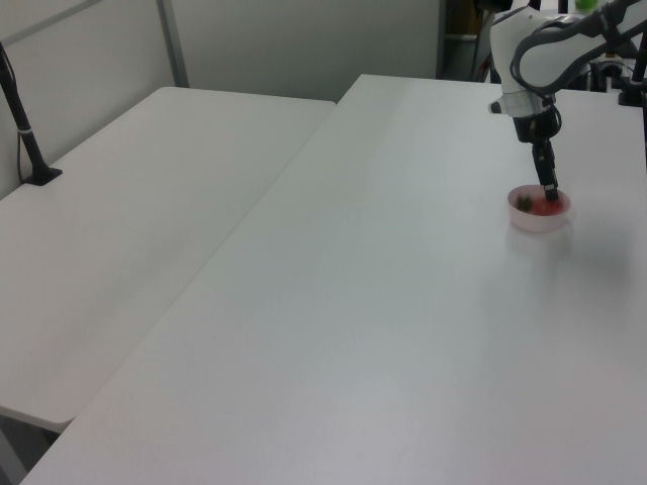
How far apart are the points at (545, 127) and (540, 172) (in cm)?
8.1
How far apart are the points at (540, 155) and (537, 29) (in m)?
0.223
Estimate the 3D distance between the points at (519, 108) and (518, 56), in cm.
14.0
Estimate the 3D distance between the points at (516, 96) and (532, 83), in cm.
12.0
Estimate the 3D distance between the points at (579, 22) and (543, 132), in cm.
24.3
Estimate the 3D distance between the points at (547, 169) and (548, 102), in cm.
12.0
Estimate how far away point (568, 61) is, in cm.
95.2
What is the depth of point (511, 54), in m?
1.082
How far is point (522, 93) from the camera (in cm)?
110.6
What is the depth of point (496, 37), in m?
1.087
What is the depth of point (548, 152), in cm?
116.1
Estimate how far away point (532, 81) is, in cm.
99.3
